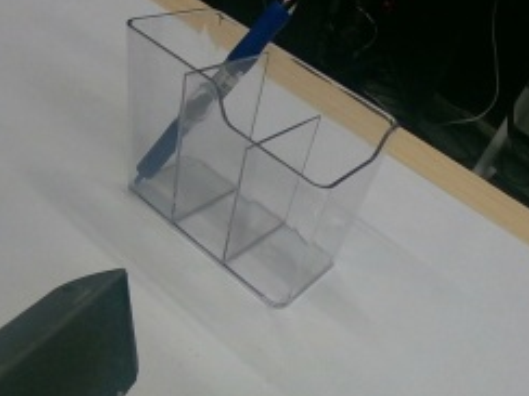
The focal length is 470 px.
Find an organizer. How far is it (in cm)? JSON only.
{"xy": [259, 185], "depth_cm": 21.5}
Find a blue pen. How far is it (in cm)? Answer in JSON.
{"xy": [278, 18], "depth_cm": 24.2}
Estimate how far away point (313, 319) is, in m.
0.258
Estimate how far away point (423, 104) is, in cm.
162.1
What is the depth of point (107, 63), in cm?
37.5
